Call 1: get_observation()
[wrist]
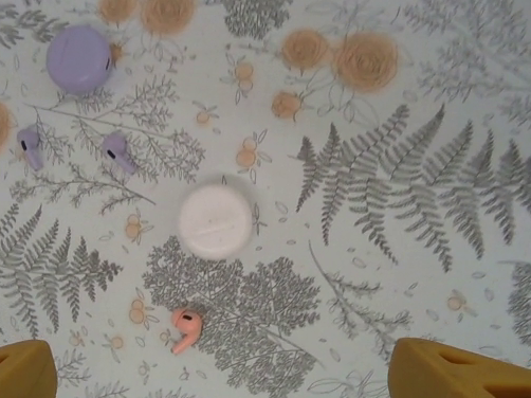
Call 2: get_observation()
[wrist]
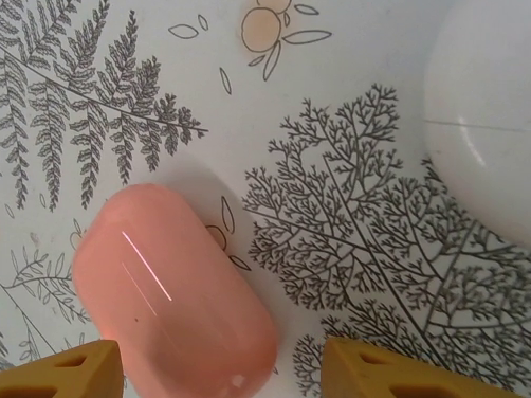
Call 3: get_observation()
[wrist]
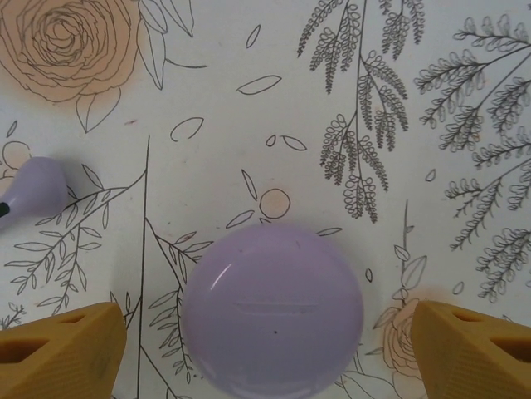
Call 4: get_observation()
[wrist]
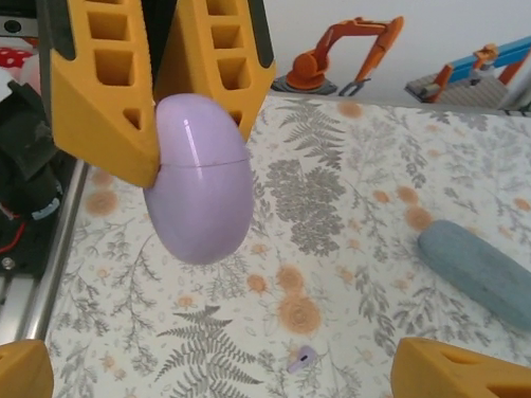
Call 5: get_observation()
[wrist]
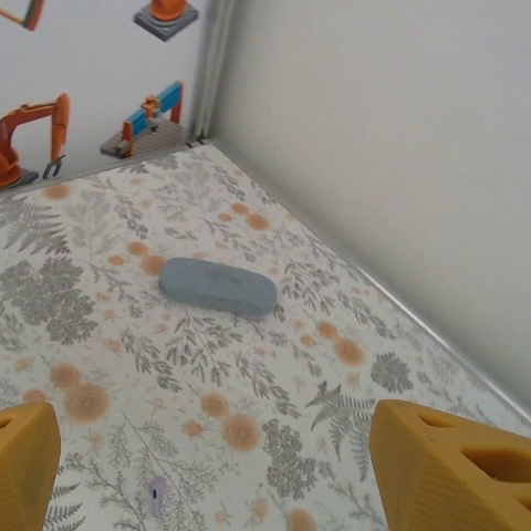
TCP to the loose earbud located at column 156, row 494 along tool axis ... 8.2 in
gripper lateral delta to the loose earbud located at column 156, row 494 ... 2.2 in left
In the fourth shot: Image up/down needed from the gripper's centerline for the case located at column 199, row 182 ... Up
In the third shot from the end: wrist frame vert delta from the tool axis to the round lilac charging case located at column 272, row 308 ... 0.4 in up
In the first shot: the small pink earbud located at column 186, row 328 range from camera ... 10.6 in
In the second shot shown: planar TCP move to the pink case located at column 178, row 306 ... 0.4 in left, 0.3 in up
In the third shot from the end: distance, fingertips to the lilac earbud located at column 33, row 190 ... 2.9 in
